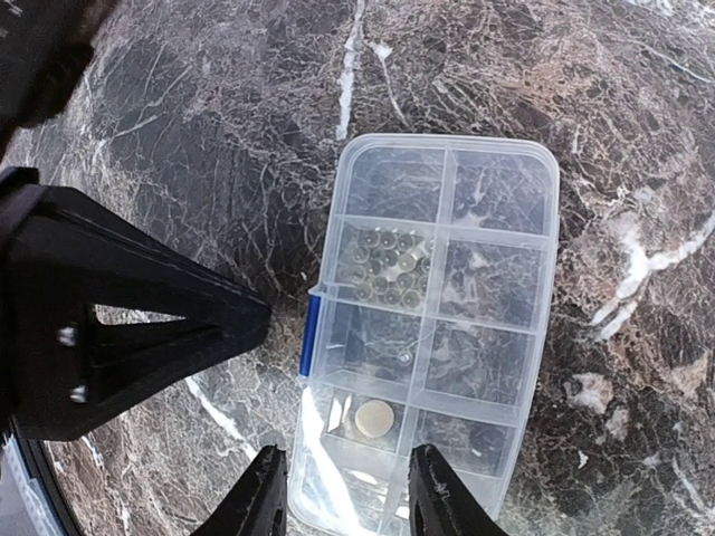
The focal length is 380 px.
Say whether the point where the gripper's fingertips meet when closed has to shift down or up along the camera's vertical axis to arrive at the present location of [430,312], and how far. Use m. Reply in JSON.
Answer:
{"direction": "up", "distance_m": 0.038}

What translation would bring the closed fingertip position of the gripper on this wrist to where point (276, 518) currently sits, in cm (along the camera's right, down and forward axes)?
(-1.8, 1.2, -1.1)

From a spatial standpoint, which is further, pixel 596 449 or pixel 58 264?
pixel 596 449

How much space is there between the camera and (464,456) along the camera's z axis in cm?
11.0

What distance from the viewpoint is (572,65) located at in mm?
106

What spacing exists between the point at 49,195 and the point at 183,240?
81 mm

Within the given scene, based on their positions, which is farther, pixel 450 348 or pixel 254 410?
pixel 254 410

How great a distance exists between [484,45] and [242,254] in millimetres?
125

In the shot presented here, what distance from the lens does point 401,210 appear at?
12.6cm

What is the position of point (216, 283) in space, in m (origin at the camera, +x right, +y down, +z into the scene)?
(-0.039, 0.004, 0.110)

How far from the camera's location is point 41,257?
0.216ft

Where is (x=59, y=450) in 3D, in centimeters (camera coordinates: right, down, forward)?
(-21.6, 13.7, 21.0)

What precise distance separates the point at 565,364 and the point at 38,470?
0.39 meters

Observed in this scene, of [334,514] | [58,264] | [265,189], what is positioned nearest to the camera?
[58,264]

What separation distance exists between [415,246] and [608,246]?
0.207 ft

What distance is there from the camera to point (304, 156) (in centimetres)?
14.4

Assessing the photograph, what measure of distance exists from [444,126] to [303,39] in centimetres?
8.1

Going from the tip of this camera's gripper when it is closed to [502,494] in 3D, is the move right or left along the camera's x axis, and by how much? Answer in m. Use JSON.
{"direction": "right", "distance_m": 0.050}

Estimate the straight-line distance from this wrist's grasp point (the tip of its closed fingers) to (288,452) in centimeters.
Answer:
5.1

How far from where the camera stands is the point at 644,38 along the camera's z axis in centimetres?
9.4

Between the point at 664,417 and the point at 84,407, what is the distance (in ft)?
0.57

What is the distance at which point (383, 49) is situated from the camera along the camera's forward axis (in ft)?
0.44

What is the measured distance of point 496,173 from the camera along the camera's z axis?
0.12m

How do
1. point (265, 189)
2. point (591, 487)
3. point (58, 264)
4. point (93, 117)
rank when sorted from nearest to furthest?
point (58, 264)
point (591, 487)
point (265, 189)
point (93, 117)

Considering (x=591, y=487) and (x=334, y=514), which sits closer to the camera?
(x=591, y=487)

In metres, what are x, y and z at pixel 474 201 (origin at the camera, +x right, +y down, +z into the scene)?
(0.041, -0.022, 0.117)

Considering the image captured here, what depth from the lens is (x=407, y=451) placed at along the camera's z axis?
0.383 feet
